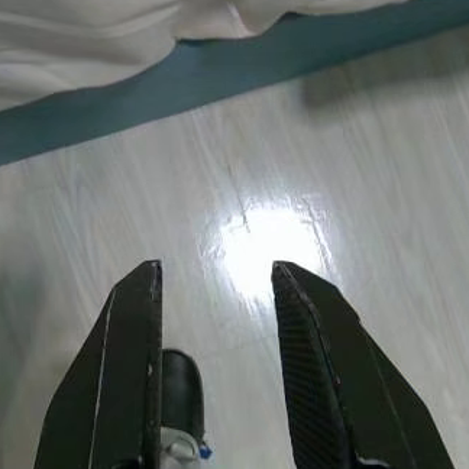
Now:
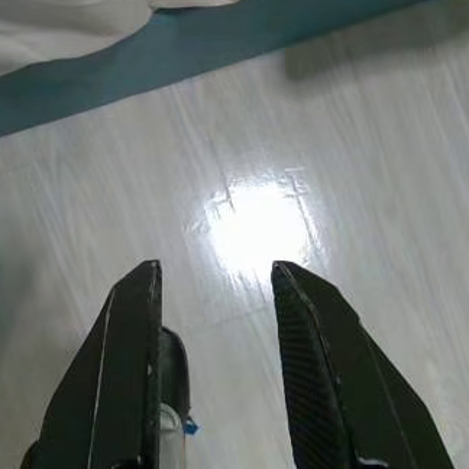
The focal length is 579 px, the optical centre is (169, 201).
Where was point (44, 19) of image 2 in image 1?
[72, 50]
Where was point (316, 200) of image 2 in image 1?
[332, 226]
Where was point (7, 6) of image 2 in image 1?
[39, 38]
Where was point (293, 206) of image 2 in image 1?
[308, 231]
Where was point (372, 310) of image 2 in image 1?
[388, 337]
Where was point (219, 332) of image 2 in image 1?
[234, 356]
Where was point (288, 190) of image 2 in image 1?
[304, 216]
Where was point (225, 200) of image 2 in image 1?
[241, 225]
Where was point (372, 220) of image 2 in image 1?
[389, 248]
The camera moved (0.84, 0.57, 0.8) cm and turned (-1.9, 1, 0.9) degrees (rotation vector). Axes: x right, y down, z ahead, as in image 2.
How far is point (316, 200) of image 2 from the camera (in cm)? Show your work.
Match in image 1: (332, 226)
Lens distortion: small
Corrected for the turn = (332, 226) rotated by (1.9, -1, -0.9) degrees = (321, 204)
Disparity in x = 321 - 316 = 5 px, too small to triangulate
Depth ≈ 65.0 cm
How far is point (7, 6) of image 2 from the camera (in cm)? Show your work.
Match in image 1: (39, 38)
Lens distortion: small
Corrected for the turn = (39, 38) rotated by (1.9, -1, -0.9) degrees = (24, 19)
Disparity in x = 24 - 7 = 17 px
Pixels from centre = 24 - 169 = -145 px
Depth = (focal length * move right - pixels from centre * move ahead) / disparity = (579 * 0.84 - (-145) * 0.8) / 17 = (486.36 - (-116)) / 17 = 602.36 / 17 = 35.4 cm
